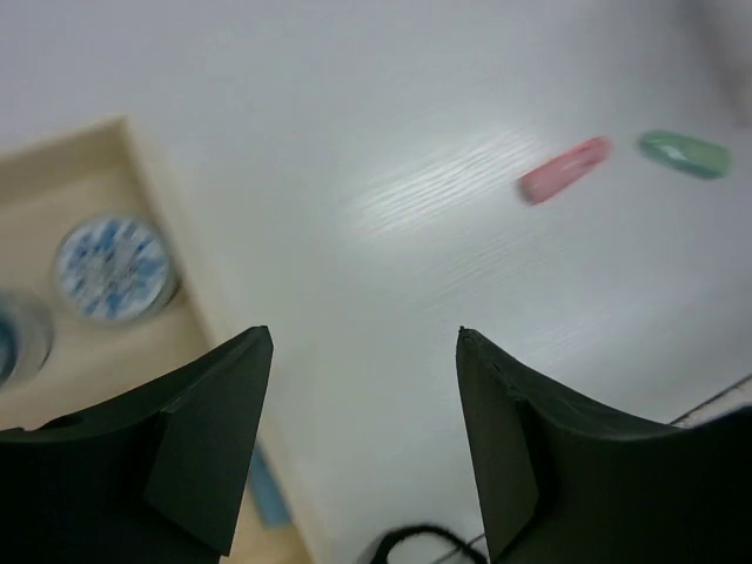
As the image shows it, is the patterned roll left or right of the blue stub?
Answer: Left
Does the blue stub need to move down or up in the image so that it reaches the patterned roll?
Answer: Up
